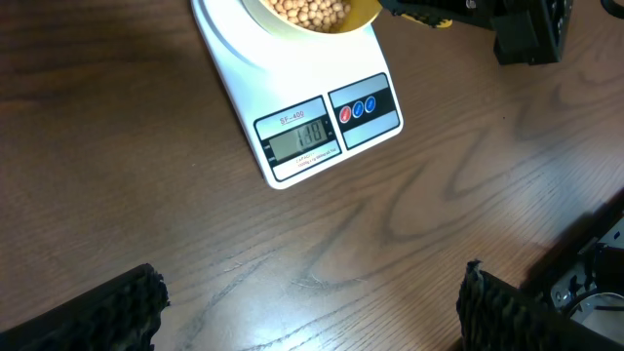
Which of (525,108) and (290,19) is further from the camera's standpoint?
(525,108)

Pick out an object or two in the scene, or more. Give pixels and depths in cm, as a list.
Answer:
- scale (322, 127): 28.2 cm

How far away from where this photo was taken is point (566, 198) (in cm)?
43.9

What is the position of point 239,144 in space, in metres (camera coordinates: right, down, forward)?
(-0.065, -0.026, 0.272)

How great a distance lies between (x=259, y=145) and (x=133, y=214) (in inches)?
4.31

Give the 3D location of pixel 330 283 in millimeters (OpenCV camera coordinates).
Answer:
(14, 101, 297)

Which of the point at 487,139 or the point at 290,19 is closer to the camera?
the point at 290,19

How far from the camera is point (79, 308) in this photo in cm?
6.6

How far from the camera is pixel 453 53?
1.218ft

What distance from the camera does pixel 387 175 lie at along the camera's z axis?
0.327m

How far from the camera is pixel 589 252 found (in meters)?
0.407

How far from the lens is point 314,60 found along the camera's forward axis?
0.904 feet

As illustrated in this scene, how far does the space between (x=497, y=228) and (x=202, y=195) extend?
343mm

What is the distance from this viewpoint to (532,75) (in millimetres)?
424

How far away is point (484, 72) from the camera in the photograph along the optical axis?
0.389 metres

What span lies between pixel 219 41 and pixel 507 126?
357 mm

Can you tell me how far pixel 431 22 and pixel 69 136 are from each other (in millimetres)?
267
